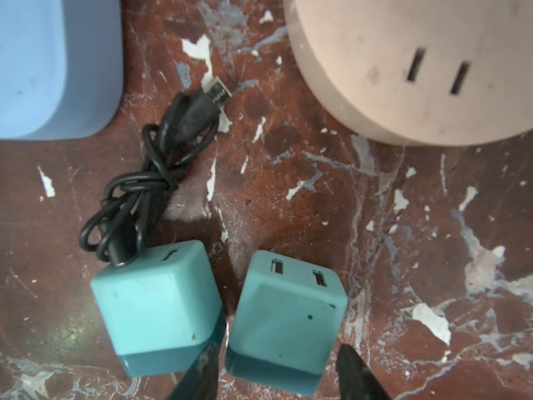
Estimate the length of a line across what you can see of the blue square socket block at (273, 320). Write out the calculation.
Real size ~ 3.9 cm
Endpoints: (237, 310), (335, 338)
Apparent size = sqrt((335 - 237)**2 + (338 - 310)**2) = 102 px
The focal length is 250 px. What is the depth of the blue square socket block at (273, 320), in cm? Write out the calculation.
Depth = focal length * real size / apparent size = 250 * 3.9 / 102 = 9.6 cm
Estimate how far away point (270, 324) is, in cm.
9.3
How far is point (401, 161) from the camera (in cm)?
10.1
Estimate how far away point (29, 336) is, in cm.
13.3
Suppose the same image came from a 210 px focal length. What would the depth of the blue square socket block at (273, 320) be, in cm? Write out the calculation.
Depth = focal length * real size / apparent size = 210 * 3.9 / 102 = 8.0 cm
